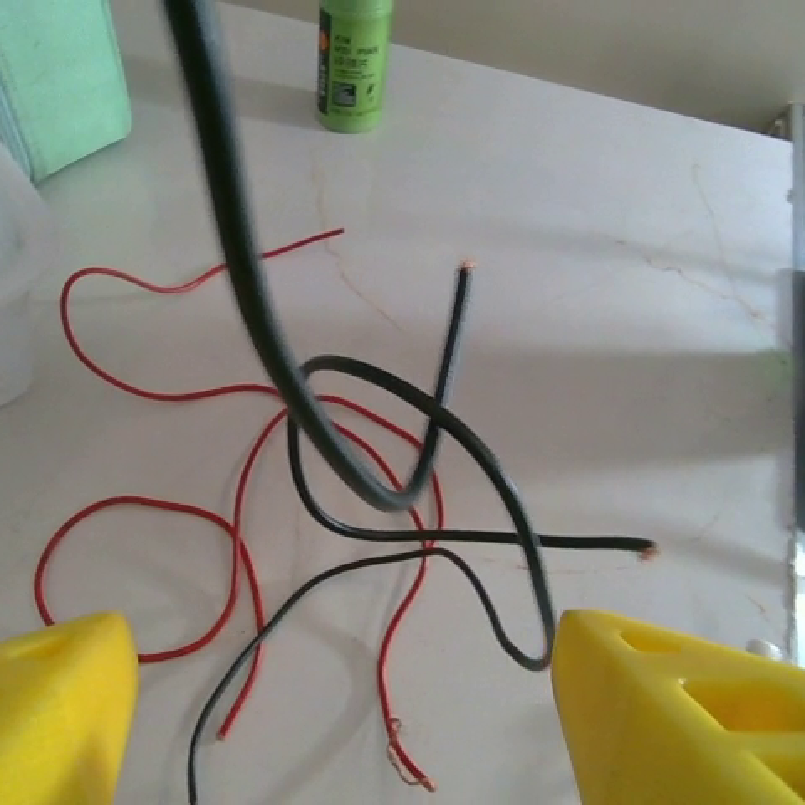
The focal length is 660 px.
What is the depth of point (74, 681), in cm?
7.6
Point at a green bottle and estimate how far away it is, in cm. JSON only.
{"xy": [354, 64], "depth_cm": 45.4}
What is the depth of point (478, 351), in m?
0.379
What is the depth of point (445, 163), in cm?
48.1
